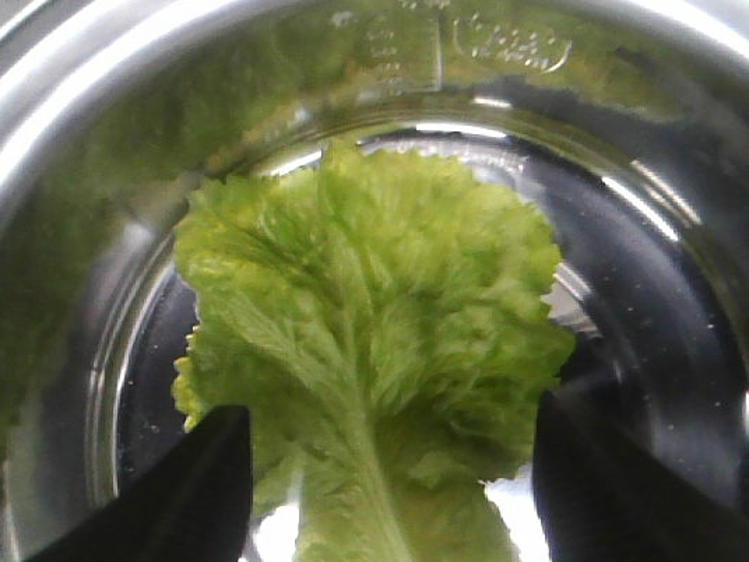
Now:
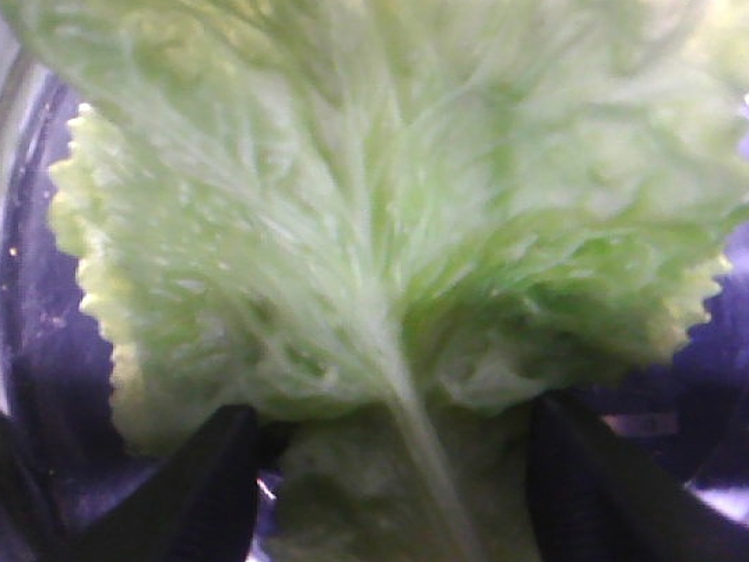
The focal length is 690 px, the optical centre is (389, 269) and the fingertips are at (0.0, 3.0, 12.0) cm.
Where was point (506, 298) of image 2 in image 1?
[440, 421]
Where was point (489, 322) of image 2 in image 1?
[431, 437]
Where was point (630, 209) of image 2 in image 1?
[495, 349]
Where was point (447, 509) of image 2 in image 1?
[396, 545]
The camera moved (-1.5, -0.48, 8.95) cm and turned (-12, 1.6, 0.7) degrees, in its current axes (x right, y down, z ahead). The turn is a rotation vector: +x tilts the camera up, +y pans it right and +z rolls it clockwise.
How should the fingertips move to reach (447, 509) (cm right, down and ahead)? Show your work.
Match in image 1: (396, 545)
Lens distortion: small
Corrected for the turn = (396, 545) rotated by (12, -1.6, -0.7) degrees = (379, 388)
Parallax in y = 388 - 509 = -121 px
Pixels from centre = 388 - 269 = 119 px
Depth = (focal length * move down - pixels from centre * move ahead) / parallax = (690 * (-0.48) - 119 * 8.95) / (-121) = (-331.2 - 1065.05) / (-121) = -1396.25 / (-121) = 11.5 cm
Right of the camera = (x - centre x) * depth / focal length = (447 - 389) * 11.5 / 690 = 1.0 cm
Down from the camera = (y - centre y) * depth / focal length = (509 - 269) * 11.5 / 690 = 4.0 cm
From the fingertips = (right, down, depth) - fingertips = (1.0, 4.0, 11.5) - (0.0, 3.0, 12.0) = (1.0, 1.0, -0.5) cm
Between the fingers? yes
